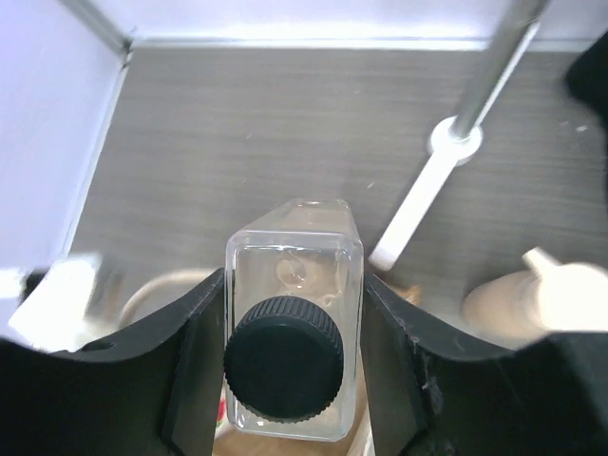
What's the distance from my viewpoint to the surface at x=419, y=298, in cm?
About 45.3 centimetres
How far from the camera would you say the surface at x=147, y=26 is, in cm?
About 65.4 centimetres
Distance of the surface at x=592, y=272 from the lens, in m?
About 0.237 metres
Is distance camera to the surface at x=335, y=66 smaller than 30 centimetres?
No
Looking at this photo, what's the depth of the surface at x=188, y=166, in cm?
About 57.9 centimetres
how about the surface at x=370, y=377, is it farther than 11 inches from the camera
No
